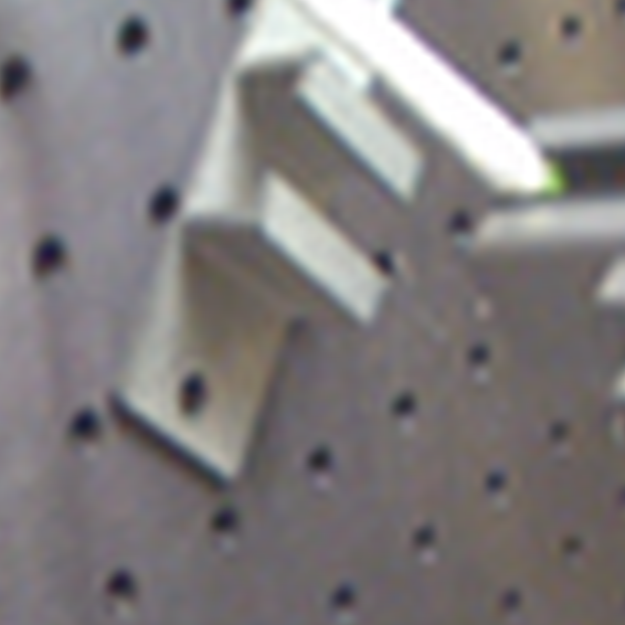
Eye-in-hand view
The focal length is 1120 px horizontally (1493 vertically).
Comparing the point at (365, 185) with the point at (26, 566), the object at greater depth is the point at (365, 185).
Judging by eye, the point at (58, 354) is 8 inches from the camera.
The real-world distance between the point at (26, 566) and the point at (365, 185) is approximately 4 inches.
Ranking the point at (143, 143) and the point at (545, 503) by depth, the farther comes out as the point at (545, 503).
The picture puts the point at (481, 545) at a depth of 11 inches.
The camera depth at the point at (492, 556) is 11 inches.
